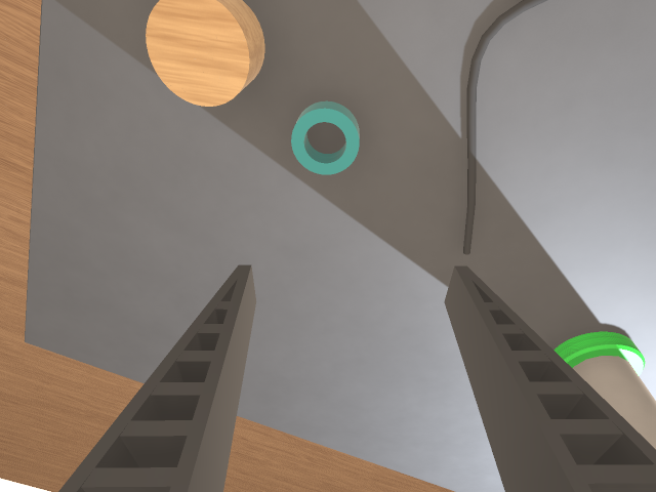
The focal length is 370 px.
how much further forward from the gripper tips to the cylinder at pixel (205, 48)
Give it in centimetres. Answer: 16.7
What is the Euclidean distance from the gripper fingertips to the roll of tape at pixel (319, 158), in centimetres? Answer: 19.7
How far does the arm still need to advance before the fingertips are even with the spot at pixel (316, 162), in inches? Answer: 7.3
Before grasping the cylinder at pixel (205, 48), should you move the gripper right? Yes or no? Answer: no
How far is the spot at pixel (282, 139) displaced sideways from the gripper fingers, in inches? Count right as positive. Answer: -1.6
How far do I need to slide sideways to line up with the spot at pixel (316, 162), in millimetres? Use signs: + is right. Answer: -14
